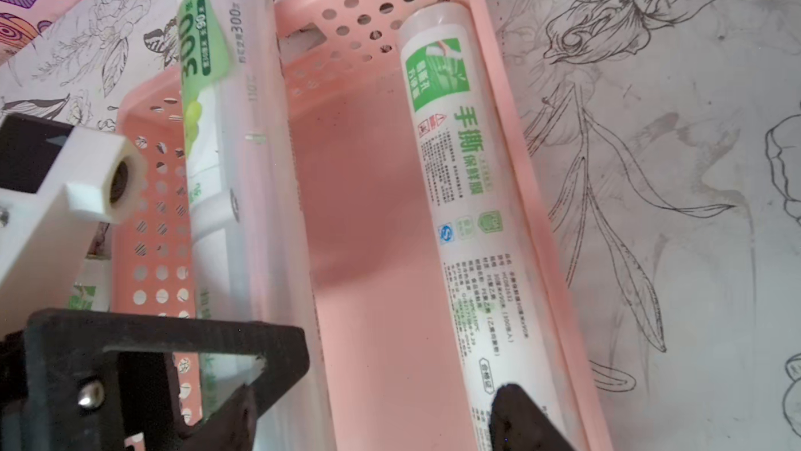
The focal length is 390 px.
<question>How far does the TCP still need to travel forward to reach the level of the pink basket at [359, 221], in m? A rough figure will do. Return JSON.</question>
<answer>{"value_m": 0.16}</answer>
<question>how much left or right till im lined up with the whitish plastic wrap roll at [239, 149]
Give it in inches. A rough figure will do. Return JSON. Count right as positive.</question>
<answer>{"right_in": -2}</answer>
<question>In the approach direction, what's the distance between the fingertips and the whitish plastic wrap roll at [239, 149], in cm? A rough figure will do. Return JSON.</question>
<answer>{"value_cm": 9}</answer>
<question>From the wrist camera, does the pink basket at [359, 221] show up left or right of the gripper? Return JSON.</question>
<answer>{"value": "left"}</answer>
